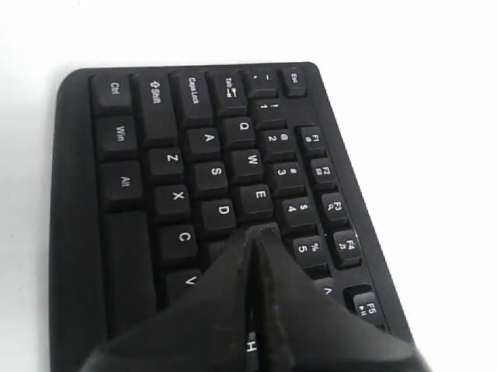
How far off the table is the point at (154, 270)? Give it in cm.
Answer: ~1.7 cm
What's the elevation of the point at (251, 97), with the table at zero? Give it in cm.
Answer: ~1.8 cm
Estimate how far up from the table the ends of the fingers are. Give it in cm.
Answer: ~6.0 cm
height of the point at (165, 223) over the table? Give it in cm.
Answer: ~1.7 cm
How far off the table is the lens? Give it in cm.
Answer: ~17.9 cm
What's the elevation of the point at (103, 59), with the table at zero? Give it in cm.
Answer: ~0.0 cm
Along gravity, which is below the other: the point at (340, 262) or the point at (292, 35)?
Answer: the point at (292, 35)
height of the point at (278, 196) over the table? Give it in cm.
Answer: ~1.8 cm
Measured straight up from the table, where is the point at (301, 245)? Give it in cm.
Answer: ~2.2 cm
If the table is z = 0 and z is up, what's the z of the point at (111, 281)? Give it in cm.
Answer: ~1.8 cm
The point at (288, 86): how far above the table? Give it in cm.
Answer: ~2.1 cm
